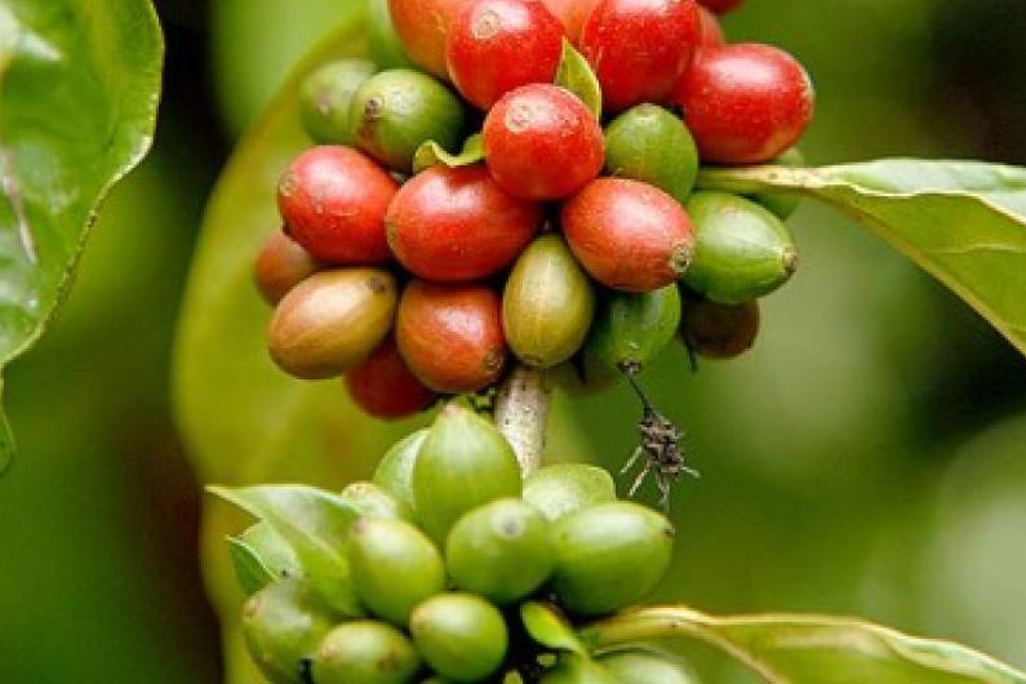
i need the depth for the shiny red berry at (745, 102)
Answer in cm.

30.5 centimeters

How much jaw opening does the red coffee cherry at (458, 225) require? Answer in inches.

0.4 inches

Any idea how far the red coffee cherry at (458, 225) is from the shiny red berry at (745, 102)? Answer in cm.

3.2 centimeters

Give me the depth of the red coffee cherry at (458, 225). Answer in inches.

11.4 inches

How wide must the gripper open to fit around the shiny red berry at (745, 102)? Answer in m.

0.011 meters

